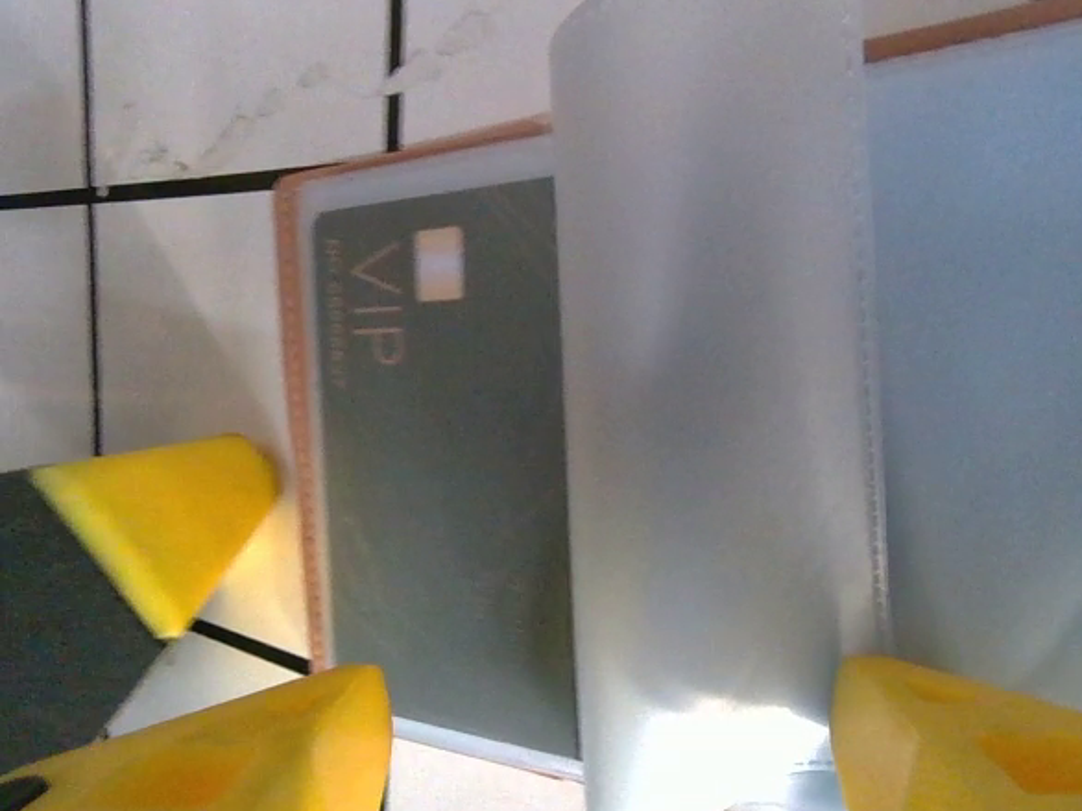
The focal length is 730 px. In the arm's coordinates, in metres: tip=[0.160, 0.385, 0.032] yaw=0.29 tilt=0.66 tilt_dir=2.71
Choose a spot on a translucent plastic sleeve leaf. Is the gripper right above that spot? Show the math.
Translucent plastic sleeve leaf: at (711, 351)
Going straight down, the gripper lands at: (606, 702)
Error right in the picture ≈ 0.015 m
Error up in the picture ≈ 0.044 m
Picture right, in the arm's axes = (cos(yaw), sin(yaw)) = (cos(0.29), sin(0.29)) = (0.958, 0.286)
Picture up, in the arm's axes = (-sin(yaw), cos(yaw)) = (-0.286, 0.958)
Move = error right × picture right + error up × picture up = 0.015 × (0.958, 0.286) + 0.044 × (-0.286, 0.958) = (0.002, 0.046) m
Goal = tip + move = (0.160, 0.385) + (0.002, 0.046) = (0.162, 0.431) m
Length of the move = √(0.002² + 0.046²) = 0.046 m
Lined up (within 0.02 m)? 0.046 ≥ 0.02, so no
